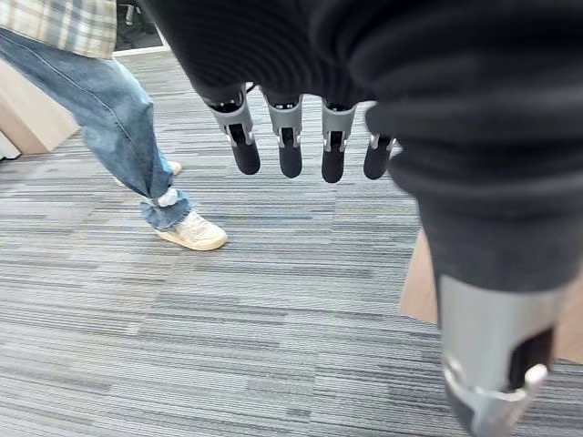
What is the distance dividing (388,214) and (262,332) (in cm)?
45.1

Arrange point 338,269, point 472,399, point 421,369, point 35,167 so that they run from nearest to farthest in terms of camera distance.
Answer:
point 472,399 < point 421,369 < point 338,269 < point 35,167

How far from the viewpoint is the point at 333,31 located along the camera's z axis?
5.7 centimetres

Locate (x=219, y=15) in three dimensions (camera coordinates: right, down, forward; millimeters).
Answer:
(-17, -49, 63)

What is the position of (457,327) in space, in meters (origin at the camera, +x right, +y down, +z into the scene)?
(0.041, 0.024, 0.074)

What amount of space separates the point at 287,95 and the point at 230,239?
0.75m

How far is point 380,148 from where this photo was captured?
0.487ft

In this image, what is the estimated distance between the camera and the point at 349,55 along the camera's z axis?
60 mm

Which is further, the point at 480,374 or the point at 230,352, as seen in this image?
the point at 230,352

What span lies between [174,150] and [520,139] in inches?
49.19

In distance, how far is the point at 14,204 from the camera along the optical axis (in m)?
1.05

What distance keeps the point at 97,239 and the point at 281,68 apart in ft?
3.35

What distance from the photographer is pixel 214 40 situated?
6.9 cm

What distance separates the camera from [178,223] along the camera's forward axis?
0.79 metres

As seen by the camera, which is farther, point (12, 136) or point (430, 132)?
point (12, 136)

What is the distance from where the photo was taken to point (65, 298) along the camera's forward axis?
29.79 inches

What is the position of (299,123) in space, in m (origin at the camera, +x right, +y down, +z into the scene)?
(0.001, -0.063, 0.161)

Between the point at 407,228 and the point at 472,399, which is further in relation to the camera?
the point at 407,228

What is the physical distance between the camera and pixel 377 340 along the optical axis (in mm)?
543

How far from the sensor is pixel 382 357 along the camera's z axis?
0.52 metres

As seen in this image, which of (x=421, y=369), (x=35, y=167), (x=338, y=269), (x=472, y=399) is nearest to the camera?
(x=472, y=399)

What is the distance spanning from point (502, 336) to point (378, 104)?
0.06 m

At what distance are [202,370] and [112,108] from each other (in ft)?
1.79
